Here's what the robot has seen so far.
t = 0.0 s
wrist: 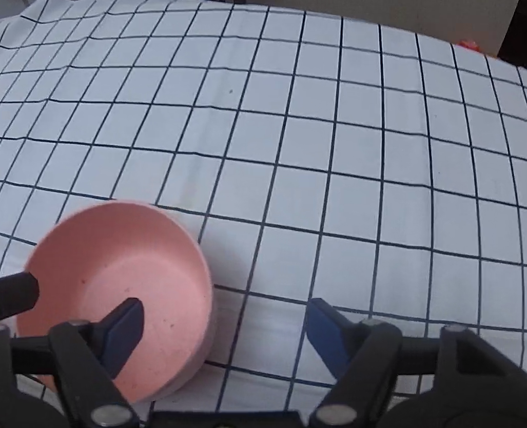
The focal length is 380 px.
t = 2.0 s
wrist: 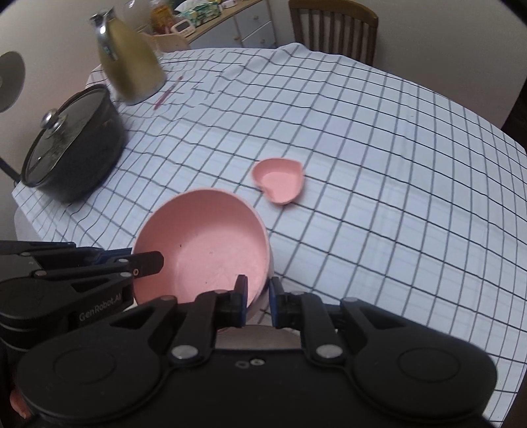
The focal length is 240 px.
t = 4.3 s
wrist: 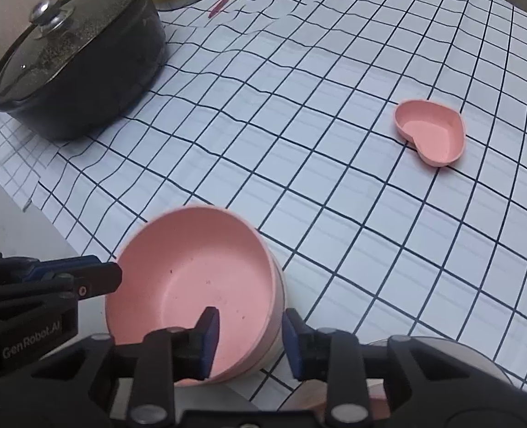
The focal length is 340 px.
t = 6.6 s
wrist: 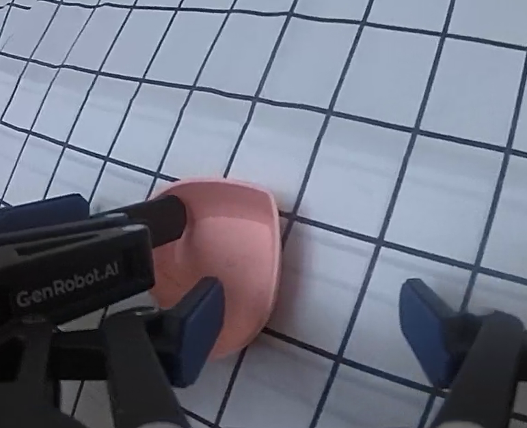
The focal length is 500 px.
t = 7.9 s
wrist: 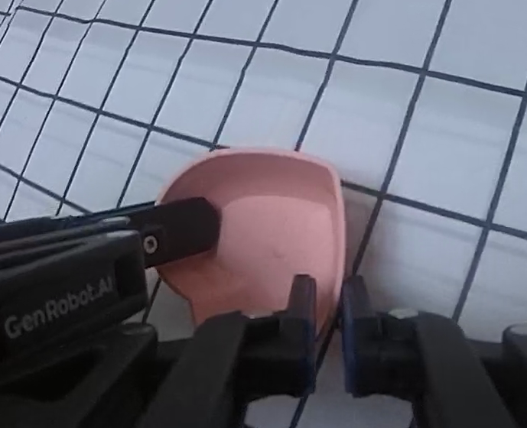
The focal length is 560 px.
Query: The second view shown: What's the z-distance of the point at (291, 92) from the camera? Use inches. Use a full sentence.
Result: The picture puts the point at (291, 92) at a depth of 17.0 inches.
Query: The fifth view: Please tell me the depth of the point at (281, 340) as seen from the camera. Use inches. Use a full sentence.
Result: The camera's distance to the point at (281, 340) comes out to 4.1 inches.
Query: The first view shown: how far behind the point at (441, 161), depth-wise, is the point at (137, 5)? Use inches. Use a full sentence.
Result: From the camera, the point at (137, 5) is more distant than the point at (441, 161) by 4.7 inches.
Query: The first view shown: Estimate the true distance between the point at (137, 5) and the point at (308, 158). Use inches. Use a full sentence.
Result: The 3D distance between the point at (137, 5) and the point at (308, 158) comes to 11.7 inches.
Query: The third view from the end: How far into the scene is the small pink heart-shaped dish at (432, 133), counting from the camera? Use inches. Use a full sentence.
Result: The depth of the small pink heart-shaped dish at (432, 133) is 11.8 inches.
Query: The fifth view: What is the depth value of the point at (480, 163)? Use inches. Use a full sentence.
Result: Looking through the camera, the point at (480, 163) is about 7.1 inches away.
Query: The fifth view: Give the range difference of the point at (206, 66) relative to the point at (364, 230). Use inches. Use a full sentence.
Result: Along the optical axis, the point at (206, 66) is offset behind the point at (364, 230) by 2.2 inches.
